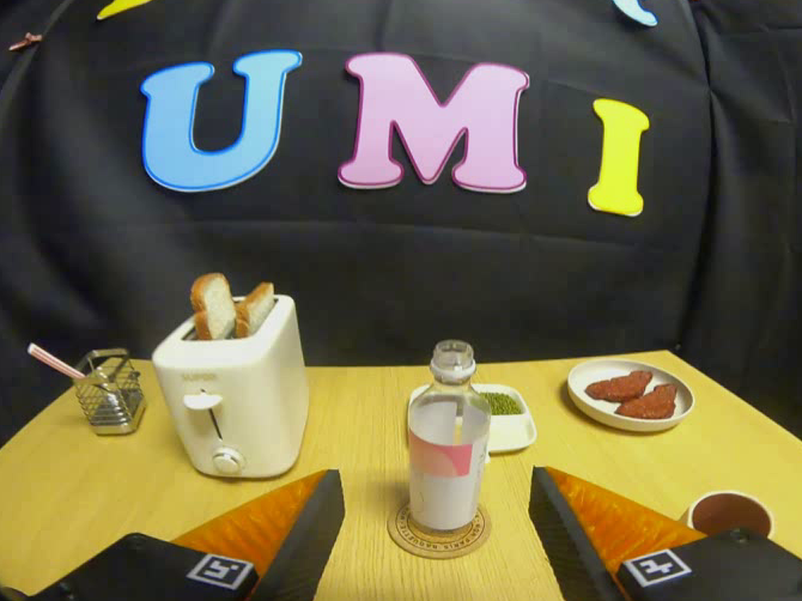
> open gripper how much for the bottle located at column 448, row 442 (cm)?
about 5.3 centimeters
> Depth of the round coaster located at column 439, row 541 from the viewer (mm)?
about 281 millimeters
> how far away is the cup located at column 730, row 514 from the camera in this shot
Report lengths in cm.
about 20.0 centimeters
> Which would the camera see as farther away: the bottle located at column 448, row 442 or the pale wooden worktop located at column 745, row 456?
the pale wooden worktop
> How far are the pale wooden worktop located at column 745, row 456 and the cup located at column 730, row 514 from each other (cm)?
about 23.4 centimeters
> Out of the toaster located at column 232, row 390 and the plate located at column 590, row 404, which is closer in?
the toaster
